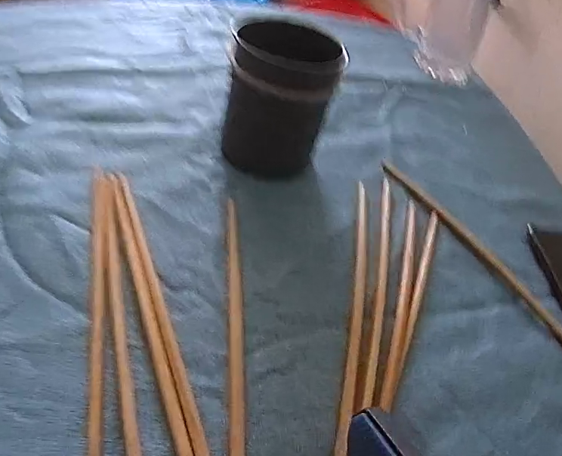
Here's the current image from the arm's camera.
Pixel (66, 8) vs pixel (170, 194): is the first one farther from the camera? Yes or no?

Yes

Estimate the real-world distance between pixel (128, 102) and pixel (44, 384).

26.9 cm

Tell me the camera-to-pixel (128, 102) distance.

38.9 cm

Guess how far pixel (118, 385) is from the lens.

21.7 cm

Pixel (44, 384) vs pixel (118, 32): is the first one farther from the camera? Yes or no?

No

